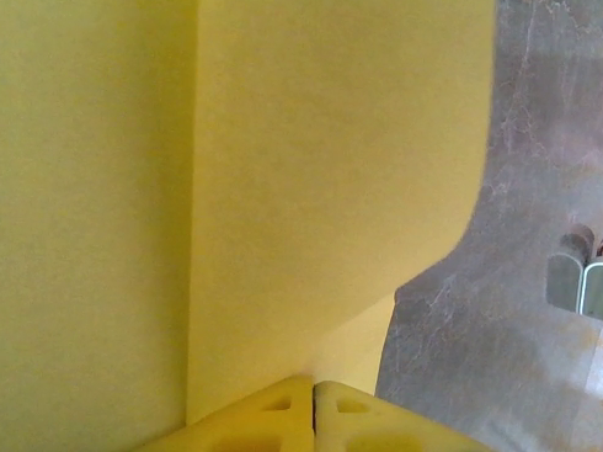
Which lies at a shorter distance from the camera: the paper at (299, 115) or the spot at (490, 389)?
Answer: paper at (299, 115)
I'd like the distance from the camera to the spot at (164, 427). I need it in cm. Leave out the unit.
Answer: 7.1
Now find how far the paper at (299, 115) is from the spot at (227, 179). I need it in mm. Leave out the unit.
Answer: 17
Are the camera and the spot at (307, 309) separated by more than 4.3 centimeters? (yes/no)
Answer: yes
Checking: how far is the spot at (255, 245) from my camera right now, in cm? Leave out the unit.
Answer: 7.6
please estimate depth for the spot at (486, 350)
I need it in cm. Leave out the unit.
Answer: 19.1
